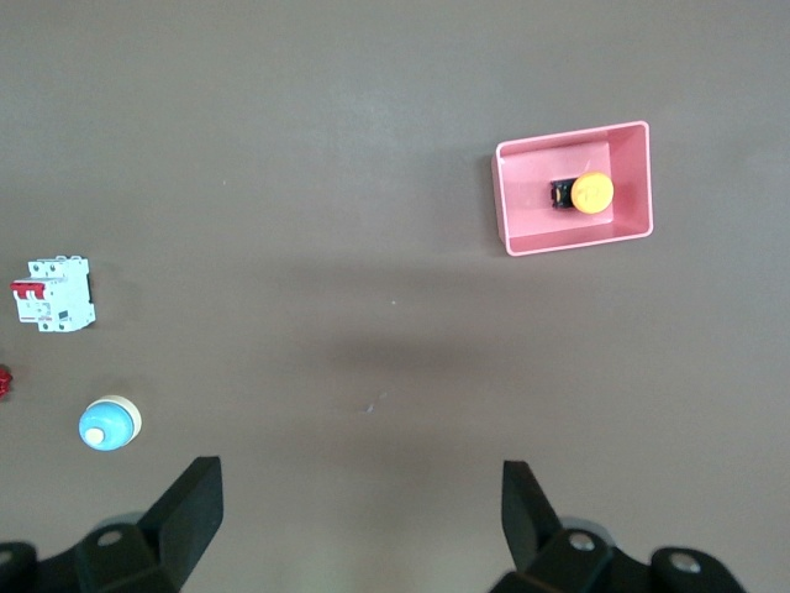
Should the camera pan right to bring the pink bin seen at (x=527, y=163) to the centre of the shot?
yes

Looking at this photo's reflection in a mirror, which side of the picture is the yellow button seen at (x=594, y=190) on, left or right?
left

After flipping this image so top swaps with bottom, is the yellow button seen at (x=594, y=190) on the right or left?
right

